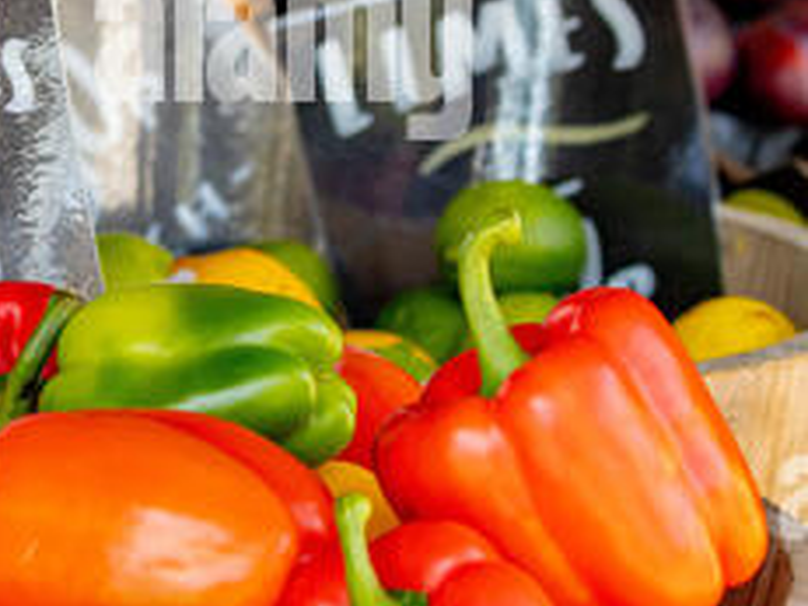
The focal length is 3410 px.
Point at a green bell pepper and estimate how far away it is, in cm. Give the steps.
Location: (211, 362)
Opposite edges: (61, 338), (351, 390)
Apparent span = sqrt((351 - 61)^2 + (390 - 338)^2) = 295 px
Physical span ≈ 7.8 cm
Depth = focal length * physical span / apparent span = 3410 * 7.8 / 295 = 90.2 cm
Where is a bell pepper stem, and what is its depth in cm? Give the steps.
Location: (487, 303)
Opposite edges: (484, 222), (494, 394)
Apparent span = sqrt((494 - 484)^2 + (394 - 222)^2) = 172 px
Physical span ≈ 4.4 cm
Depth = focal length * physical span / apparent span = 3410 * 4.4 / 172 = 87.2 cm
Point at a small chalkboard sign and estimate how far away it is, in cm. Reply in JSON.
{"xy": [127, 26], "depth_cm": 112.7}
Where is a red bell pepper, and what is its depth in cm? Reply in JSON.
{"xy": [585, 464], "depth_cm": 86.1}
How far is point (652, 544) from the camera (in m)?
0.860
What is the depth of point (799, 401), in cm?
99.9
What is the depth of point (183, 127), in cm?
113.3
